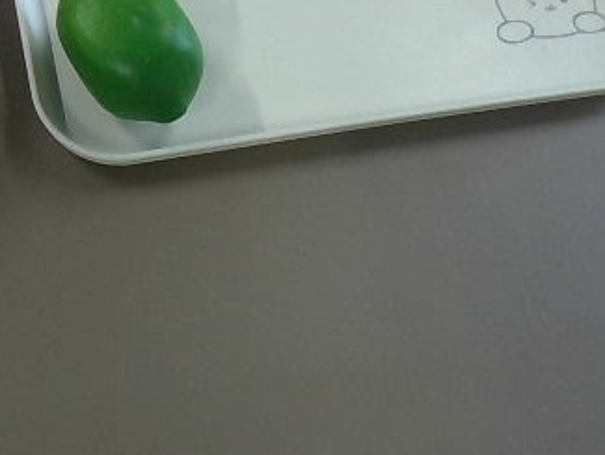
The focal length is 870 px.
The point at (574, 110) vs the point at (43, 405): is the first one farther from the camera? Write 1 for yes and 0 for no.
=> 1
